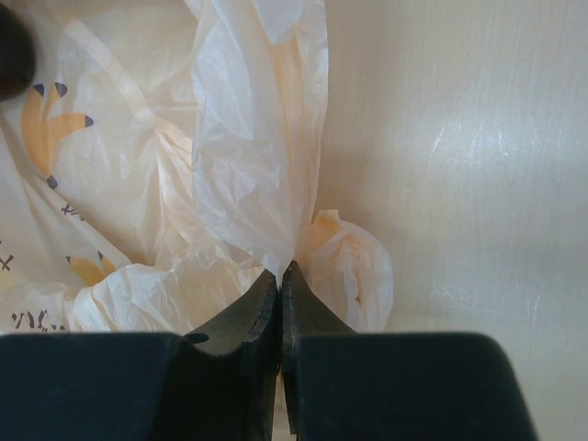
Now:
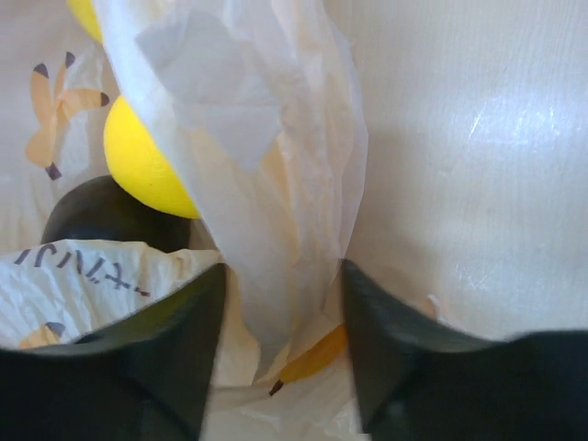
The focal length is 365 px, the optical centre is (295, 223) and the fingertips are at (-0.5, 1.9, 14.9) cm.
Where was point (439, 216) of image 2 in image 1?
[406, 228]
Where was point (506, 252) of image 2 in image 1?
[466, 260]
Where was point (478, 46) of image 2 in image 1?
[435, 77]
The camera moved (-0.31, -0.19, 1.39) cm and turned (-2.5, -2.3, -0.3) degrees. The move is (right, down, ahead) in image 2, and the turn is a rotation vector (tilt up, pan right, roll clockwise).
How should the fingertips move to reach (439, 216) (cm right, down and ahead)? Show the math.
Match in image 1: (406, 228)
Lens distortion: small
With the camera's turn undone = (406, 228) rotated by (2.5, 2.3, 0.3) degrees = (422, 213)
Shift in x = 422 - 439 = -17 px
Pixels from centre = 422 - 295 = 127 px
Depth = (focal length × move right - pixels from centre × move ahead) / shift = (365 × (-0.31) - 127 × 1.39) / (-17) = (-113.15 - 176.53) / (-17) = -289.68 / (-17) = 17.0 cm
Right of the camera = (x - centre x) × depth / focal length = (439 - 295) × 17.0 / 365 = 6.7 cm
Down from the camera = (y - centre y) × depth / focal length = (216 - 223) × 17.0 / 365 = -0.3 cm
From the fingertips = (right, down, depth) - fingertips = (6.7, -0.3, 17.0) - (-0.5, 1.9, 14.9) = (7.2, -2.2, 2.1) cm
Would closing now pinch that exact spot? no
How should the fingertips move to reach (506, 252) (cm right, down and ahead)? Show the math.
Match in image 1: (466, 260)
Lens distortion: small
With the camera's turn undone = (466, 260) rotated by (2.5, 2.3, 0.3) degrees = (483, 245)
Shift in x = 483 - 506 = -23 px
Pixels from centre = 483 - 295 = 188 px
Depth = (focal length × move right - pixels from centre × move ahead) / shift = (365 × (-0.31) - 188 × 1.39) / (-23) = (-113.15 - 261.32) / (-23) = -374.47 / (-23) = 16.3 cm
Right of the camera = (x - centre x) × depth / focal length = (506 - 295) × 16.3 / 365 = 9.4 cm
Down from the camera = (y - centre y) × depth / focal length = (252 - 223) × 16.3 / 365 = 1.3 cm
From the fingertips = (right, down, depth) - fingertips = (9.4, 1.3, 16.3) - (-0.5, 1.9, 14.9) = (9.9, -0.6, 1.4) cm
Would closing now pinch that exact spot? no
